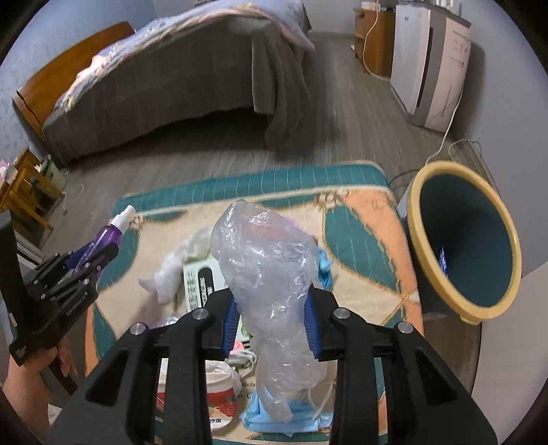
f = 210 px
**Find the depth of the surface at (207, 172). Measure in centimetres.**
Maybe 69.9 centimetres.

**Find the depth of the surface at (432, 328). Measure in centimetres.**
Maybe 34.3 centimetres.

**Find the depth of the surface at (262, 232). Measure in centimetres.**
Maybe 10.0 centimetres.

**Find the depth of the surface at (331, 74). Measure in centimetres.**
Maybe 104.0 centimetres.

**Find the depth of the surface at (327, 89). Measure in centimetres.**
Maybe 92.2 centimetres.

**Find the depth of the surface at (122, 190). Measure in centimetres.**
Maybe 74.8 centimetres.

